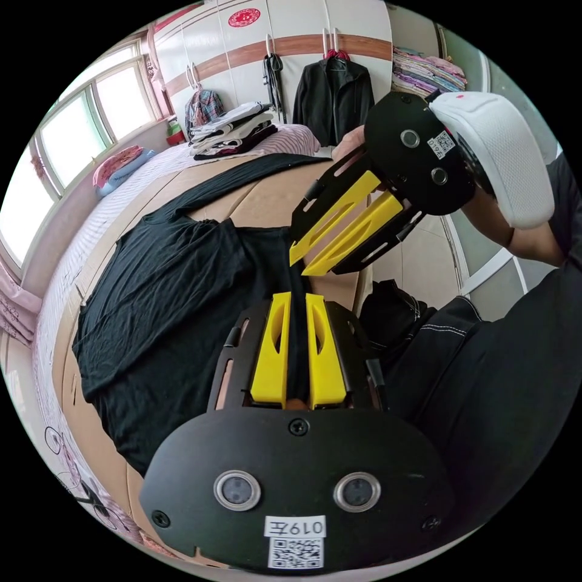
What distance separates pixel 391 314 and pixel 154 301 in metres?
0.431

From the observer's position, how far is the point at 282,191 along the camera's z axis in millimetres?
377

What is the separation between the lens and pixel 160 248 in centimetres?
33.2

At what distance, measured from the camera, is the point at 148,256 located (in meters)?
0.329

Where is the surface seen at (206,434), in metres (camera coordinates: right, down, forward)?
(-0.030, 0.047, 0.041)

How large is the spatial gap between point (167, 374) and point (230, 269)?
0.201 meters

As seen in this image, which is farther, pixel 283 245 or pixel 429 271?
pixel 429 271

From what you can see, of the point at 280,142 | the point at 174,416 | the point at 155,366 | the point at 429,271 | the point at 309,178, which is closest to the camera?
the point at 174,416

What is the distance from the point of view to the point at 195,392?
196 millimetres

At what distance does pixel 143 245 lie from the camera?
0.357 meters

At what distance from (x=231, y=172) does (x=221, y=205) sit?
0.637 feet

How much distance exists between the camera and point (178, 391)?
0.640 feet

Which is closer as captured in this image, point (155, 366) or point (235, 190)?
point (155, 366)

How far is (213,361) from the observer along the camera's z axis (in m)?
0.215

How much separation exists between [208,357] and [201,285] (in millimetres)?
119

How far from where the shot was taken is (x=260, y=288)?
0.834ft

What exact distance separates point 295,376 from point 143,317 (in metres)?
0.295

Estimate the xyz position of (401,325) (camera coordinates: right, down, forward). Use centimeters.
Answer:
(17.9, 5.2, 25.2)

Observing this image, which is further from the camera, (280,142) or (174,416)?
(280,142)

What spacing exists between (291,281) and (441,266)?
138.7 cm

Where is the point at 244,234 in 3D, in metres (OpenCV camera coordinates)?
(-0.091, -0.110, 0.298)

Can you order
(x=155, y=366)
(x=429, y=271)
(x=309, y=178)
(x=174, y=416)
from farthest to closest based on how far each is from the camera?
(x=429, y=271) → (x=309, y=178) → (x=155, y=366) → (x=174, y=416)

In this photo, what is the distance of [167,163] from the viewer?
858mm
